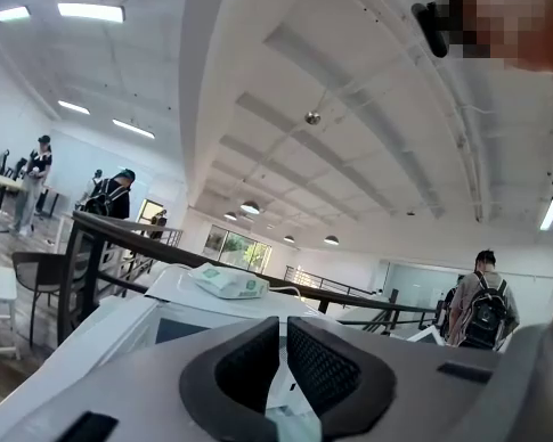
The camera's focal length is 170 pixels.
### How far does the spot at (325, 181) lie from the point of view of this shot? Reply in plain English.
The picture puts the spot at (325, 181) at a depth of 16.8 ft.

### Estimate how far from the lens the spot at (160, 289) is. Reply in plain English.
From the lens, the spot at (160, 289) is about 0.8 ft away.

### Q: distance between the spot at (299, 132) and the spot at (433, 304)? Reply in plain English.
Going straight from the spot at (299, 132) to the spot at (433, 304) covers 21.2 ft.

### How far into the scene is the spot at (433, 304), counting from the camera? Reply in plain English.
In camera coordinates, the spot at (433, 304) has a depth of 13.0 ft.

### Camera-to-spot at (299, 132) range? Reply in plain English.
The camera's distance to the spot at (299, 132) comes out to 11.6 ft.

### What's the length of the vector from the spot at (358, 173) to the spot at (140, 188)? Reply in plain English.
The segment joining the spot at (358, 173) and the spot at (140, 188) has a length of 20.3 ft.

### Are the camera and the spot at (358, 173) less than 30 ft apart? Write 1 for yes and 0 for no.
1

